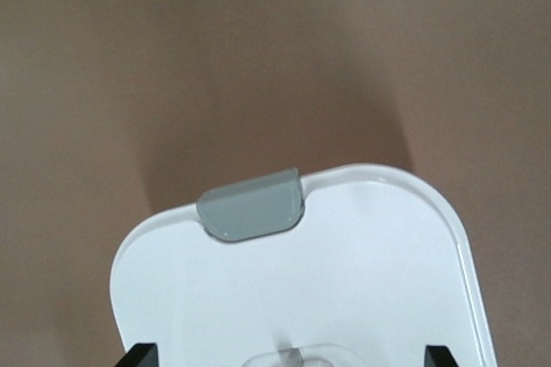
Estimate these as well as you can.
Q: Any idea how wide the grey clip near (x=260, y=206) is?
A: Roughly 3.4cm.
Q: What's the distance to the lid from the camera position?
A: Roughly 28.1cm.
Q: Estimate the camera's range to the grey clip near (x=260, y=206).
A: Roughly 26.6cm.
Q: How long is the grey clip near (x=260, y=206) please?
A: Roughly 6.4cm.
